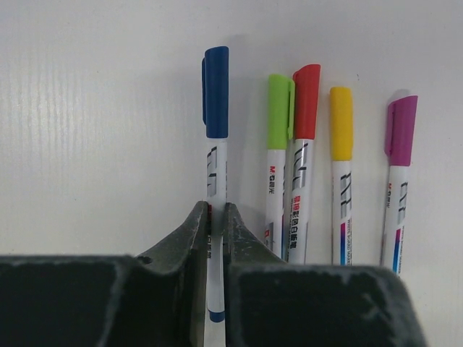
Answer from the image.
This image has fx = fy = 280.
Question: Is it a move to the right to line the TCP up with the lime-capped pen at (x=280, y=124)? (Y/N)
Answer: Y.

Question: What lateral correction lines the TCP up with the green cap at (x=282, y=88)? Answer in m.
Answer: I'd say 0.026 m right.

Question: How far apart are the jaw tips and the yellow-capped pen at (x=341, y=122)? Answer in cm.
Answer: The fingertips are 7.9 cm from the yellow-capped pen at (x=341, y=122).

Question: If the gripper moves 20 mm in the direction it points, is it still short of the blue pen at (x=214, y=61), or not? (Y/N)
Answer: Y.

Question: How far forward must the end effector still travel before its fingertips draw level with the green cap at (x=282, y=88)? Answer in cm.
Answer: 5.4 cm in the pointing direction.

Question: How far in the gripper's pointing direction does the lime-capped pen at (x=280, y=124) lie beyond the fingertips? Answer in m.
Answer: About 0.040 m.

